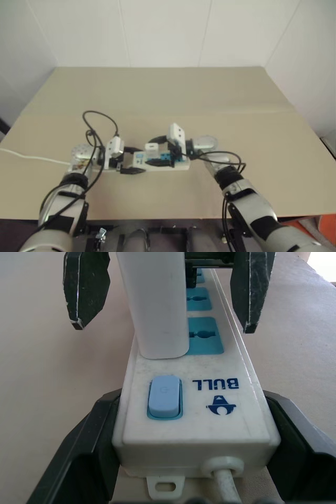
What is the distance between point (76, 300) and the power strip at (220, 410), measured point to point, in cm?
About 7.0 cm
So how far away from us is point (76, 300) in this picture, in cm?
About 8.2 cm
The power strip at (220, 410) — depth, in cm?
About 7.4 cm
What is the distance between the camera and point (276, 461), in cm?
About 7.0 cm
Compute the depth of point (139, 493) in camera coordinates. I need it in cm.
About 9.0 cm
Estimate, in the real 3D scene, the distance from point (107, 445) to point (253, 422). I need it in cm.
About 4.9 cm
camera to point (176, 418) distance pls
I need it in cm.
About 7.3 cm
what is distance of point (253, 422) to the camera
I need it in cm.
About 6.9 cm
